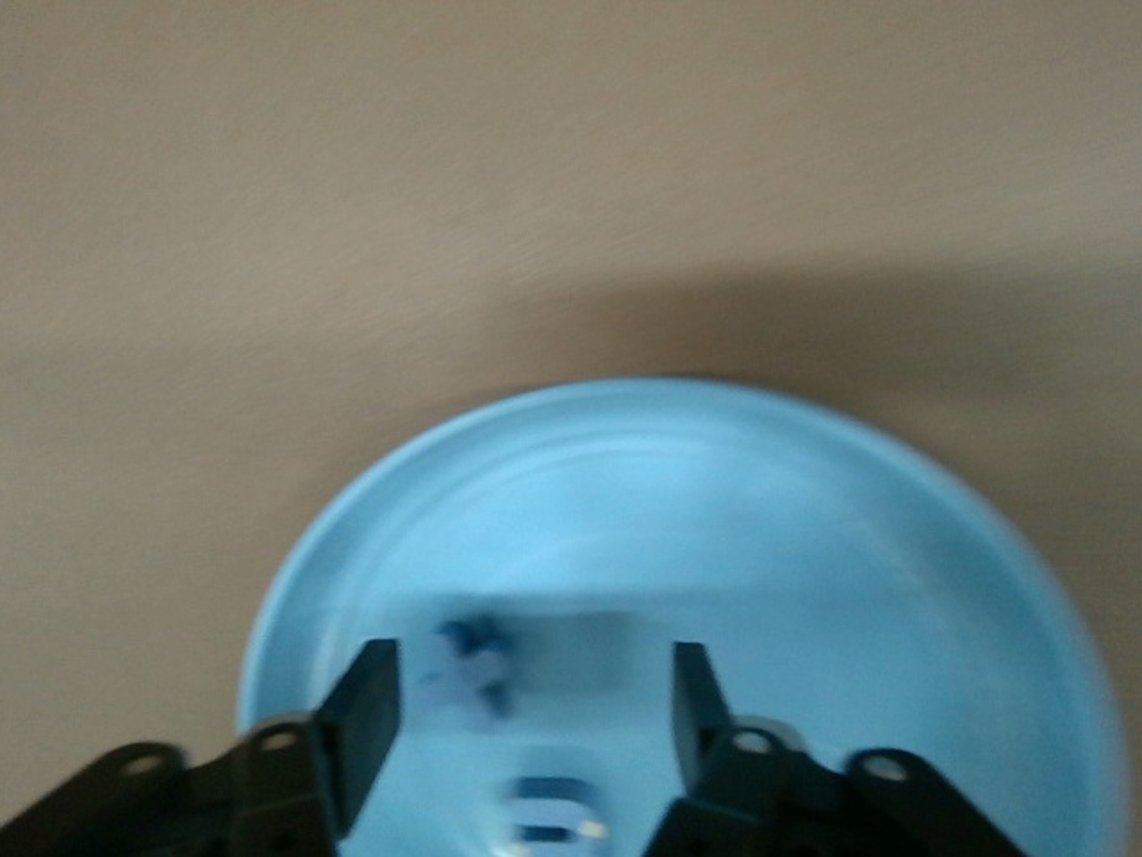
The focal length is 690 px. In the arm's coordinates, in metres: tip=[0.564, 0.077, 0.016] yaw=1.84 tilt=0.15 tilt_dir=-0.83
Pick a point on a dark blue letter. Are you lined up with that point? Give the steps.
Dark blue letter: pixel (475, 652)
Going straight down, the gripper lands at: (545, 664)
Error right in the picture ≈ -0.017 m
Error up in the picture ≈ 0.006 m
Picture right, in the arm's axes = (cos(yaw), sin(yaw)) = (cos(1.84), sin(1.84)) = (-0.266, 0.964)
Picture up, in the arm's axes = (-sin(yaw), cos(yaw)) = (-0.964, -0.266)
Move = error right × picture right + error up × picture up = -0.017 × (-0.266, 0.964) + 0.006 × (-0.964, -0.266) = (-0.001, -0.018) m
New position = tip + move = (0.564, 0.077) + (-0.001, -0.018) = (0.563, 0.059) m
Length of the move = √((-0.001)² + (-0.018)²) = 0.018 m
Lined up (within 0.02 m)? 0.018 < 0.02, so yes
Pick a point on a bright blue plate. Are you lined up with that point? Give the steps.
Bright blue plate: pixel (857, 556)
Going straight down, the gripper lands at: (545, 664)
Error right in the picture ≈ 0.076 m
Error up in the picture ≈ 0.032 m
Picture right, in the arm's axes = (cos(yaw), sin(yaw)) = (cos(1.84), sin(1.84)) = (-0.266, 0.964)
Picture up, in the arm's axes = (-sin(yaw), cos(yaw)) = (-0.964, -0.266)
Move = error right × picture right + error up × picture up = 0.076 × (-0.266, 0.964) + 0.032 × (-0.964, -0.266) = (-0.051, 0.065) m
New position = tip + move = (0.564, 0.077) + (-0.051, 0.065) = (0.513, 0.142) m
Length of the move = √((-0.051)² + 0.065²) = 0.083 m
Lined up (within 0.02 m)? 0.083 ≥ 0.02, so no
